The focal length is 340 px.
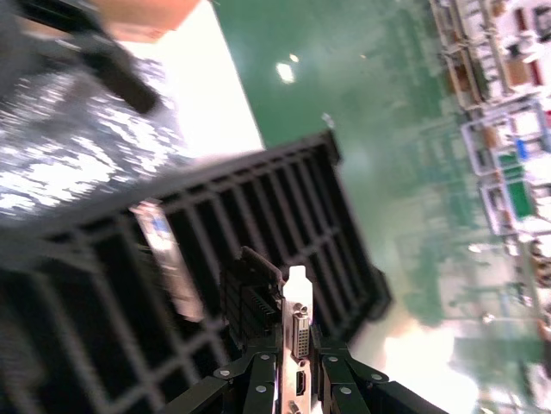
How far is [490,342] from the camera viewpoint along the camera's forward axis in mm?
4500

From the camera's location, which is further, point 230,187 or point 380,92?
point 380,92

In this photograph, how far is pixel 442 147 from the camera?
4.76m

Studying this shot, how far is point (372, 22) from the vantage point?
137.75 inches

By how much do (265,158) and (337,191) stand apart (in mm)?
184

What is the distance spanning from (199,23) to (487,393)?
16.355 ft

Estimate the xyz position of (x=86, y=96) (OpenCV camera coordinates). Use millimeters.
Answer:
(-226, -134, 396)

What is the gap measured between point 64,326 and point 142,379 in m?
0.09

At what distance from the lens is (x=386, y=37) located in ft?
12.40

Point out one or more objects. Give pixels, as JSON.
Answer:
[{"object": "graphics card", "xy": [298, 324]}]

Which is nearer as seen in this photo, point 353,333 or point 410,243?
point 353,333

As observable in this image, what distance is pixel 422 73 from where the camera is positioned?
4.64 m

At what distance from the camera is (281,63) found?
6.768 feet

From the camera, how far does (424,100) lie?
14.657 ft

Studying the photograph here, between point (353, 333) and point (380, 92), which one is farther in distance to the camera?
point (380, 92)

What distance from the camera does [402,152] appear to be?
344.8cm

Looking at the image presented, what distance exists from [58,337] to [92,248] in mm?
76

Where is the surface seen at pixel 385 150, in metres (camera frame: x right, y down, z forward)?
(0.992, -0.540, 3.102)
